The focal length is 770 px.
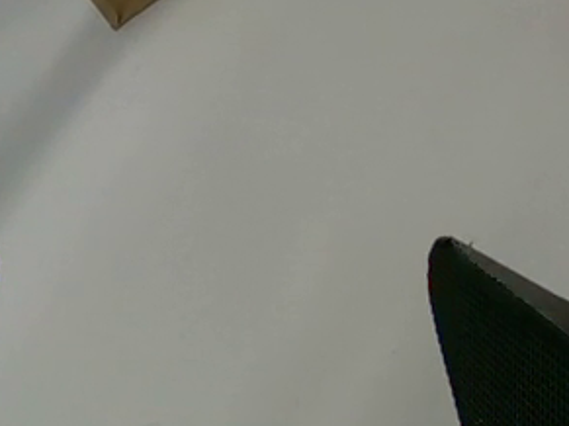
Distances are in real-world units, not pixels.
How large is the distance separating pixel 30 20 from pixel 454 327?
711 mm

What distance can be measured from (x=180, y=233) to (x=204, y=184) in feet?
0.136

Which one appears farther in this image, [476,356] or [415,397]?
[415,397]

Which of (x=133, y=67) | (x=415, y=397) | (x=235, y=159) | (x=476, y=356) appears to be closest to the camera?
(x=476, y=356)

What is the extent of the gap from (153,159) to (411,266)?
22.4 centimetres

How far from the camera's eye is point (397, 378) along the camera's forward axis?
0.430 metres

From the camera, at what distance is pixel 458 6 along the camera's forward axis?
1.852ft

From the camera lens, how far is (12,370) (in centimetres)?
51.8

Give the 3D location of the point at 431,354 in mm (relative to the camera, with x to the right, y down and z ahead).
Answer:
(79, 77, 430)

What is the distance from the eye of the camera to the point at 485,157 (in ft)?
1.599

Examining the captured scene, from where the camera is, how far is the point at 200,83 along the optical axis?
0.611m

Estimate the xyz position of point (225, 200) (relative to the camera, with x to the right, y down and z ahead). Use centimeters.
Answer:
(-4.2, -0.9, 53.6)

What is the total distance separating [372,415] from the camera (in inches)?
16.67

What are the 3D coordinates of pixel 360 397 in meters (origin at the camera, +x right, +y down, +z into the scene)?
(0.041, 0.101, 0.431)

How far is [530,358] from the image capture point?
0.103 metres

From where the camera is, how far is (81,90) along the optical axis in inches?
25.89

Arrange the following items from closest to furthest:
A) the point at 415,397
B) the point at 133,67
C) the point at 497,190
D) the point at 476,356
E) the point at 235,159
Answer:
the point at 476,356 → the point at 415,397 → the point at 497,190 → the point at 235,159 → the point at 133,67

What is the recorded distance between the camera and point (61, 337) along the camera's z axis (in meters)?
0.519

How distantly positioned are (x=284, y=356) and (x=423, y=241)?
0.108m

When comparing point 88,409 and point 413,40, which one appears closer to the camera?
point 88,409

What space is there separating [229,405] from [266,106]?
0.227m

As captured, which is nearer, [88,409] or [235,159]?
[88,409]

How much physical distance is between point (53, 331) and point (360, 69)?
0.288 metres
